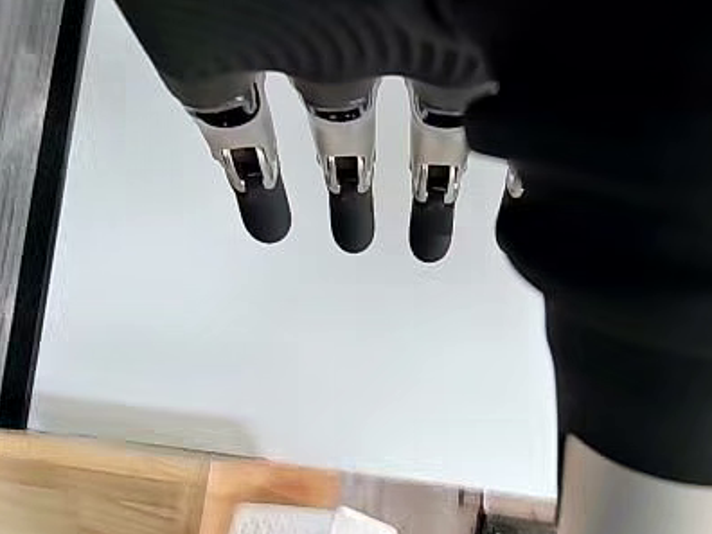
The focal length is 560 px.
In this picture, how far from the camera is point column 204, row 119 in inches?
5.3
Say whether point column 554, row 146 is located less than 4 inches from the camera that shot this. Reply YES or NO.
YES
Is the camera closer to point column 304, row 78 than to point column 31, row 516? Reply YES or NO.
YES
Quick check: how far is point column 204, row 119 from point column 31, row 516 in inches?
18.9
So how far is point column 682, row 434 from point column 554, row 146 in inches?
1.3
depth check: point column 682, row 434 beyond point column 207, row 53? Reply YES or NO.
NO
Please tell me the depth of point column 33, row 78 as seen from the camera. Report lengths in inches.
28.3
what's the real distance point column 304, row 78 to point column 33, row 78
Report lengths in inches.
29.0
